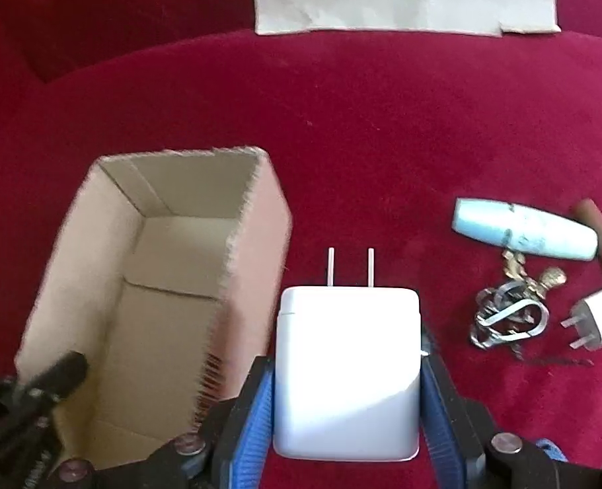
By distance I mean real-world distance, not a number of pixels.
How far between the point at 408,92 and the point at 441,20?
113mm

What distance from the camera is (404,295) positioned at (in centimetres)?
11.4

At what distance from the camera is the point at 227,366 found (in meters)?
0.172

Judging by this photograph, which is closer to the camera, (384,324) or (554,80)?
(384,324)

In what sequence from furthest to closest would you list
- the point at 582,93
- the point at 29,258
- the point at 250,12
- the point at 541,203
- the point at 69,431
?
the point at 250,12, the point at 29,258, the point at 582,93, the point at 541,203, the point at 69,431

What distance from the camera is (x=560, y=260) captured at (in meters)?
0.213

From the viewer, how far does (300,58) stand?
349 mm

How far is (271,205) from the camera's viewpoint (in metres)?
0.218

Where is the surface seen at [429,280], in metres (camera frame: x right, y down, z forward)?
(0.075, 0.021, 0.228)

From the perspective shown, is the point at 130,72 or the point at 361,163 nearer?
the point at 361,163

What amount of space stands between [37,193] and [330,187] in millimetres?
302

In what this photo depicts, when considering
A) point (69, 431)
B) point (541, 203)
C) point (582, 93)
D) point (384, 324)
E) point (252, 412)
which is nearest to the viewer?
point (252, 412)

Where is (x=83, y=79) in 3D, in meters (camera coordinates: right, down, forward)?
(-0.289, -0.214, 0.446)

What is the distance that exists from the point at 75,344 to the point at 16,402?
6.1 cm

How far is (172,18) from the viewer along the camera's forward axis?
420 mm

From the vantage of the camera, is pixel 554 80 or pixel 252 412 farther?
pixel 554 80

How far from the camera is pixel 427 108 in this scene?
0.946 feet

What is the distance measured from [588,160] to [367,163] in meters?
0.165

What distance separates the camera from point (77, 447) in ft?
0.676

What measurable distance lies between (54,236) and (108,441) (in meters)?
0.187

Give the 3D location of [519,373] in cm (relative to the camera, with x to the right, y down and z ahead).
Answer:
(11.9, 7.1, 19.2)

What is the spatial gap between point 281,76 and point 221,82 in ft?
0.194

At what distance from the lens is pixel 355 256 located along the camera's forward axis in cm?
24.5
